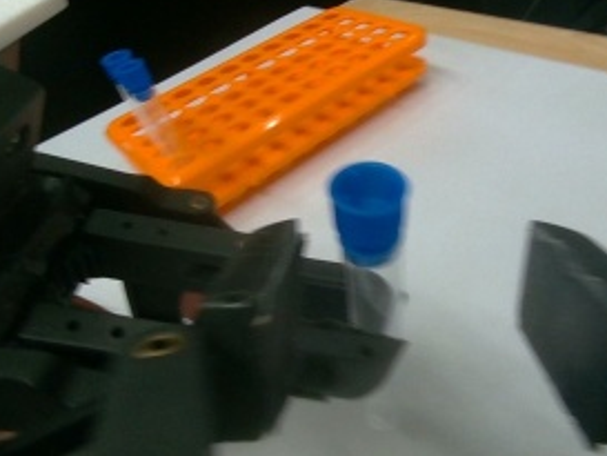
Work out how far the orange rack is from the camera's viewpoint.
[A] 34.8 centimetres
[B] 18.0 centimetres
[C] 129.5 centimetres
[D] 67.1 centimetres
-> A
Looking at the blue cap seen at (370,183), how wide is it?
-> 1.4 centimetres
Check the length of the blue cap seen at (370,183).
[A] 4.7 centimetres
[B] 9.9 centimetres
[C] 1.0 centimetres
[D] 2.2 centimetres
-> D
Compute the depth of the blue cap seen at (370,183) in camera coordinates.
[A] 2.2 centimetres
[B] 4.8 centimetres
[C] 10.3 centimetres
-> C
